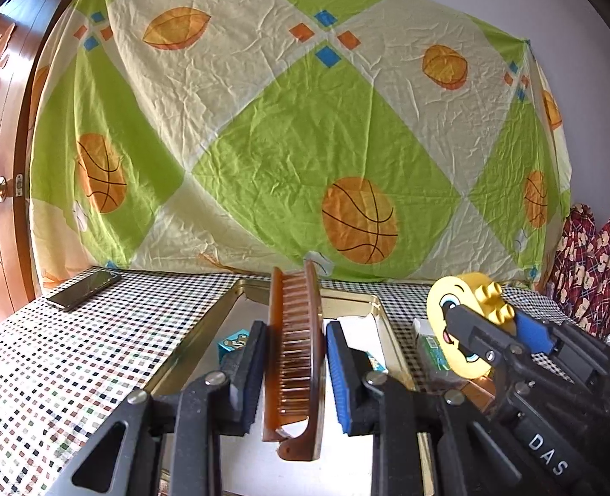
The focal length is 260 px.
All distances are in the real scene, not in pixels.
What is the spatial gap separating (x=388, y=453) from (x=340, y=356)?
1.79 inches

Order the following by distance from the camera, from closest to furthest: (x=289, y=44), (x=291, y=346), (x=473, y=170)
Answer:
(x=291, y=346) < (x=289, y=44) < (x=473, y=170)

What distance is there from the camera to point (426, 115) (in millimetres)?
433

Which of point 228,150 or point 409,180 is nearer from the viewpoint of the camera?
point 228,150

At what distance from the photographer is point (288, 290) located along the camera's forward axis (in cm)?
13.2

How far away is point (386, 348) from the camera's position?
25.9 centimetres

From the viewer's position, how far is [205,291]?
41.8cm

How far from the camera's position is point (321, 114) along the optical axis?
0.411 metres

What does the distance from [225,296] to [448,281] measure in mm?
256

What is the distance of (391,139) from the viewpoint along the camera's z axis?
0.436 meters

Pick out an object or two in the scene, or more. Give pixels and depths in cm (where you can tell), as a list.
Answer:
- checkered tablecloth (48, 355)
- small blue cube (232, 343)
- open gold tin (201, 334): 24.1 cm
- phone (84, 289): 32.8 cm
- brown comb (295, 355): 10.8 cm
- yellow brick (474, 297): 11.5 cm

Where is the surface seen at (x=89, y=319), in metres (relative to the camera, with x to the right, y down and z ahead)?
(-0.306, 0.097, 0.265)

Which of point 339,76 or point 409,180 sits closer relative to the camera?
point 339,76

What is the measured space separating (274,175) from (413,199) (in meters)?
0.266

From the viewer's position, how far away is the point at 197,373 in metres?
0.214

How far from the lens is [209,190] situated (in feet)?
1.432

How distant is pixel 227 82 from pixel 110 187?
0.294 m

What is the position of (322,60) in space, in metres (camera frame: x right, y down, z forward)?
(0.035, -0.343, 0.386)
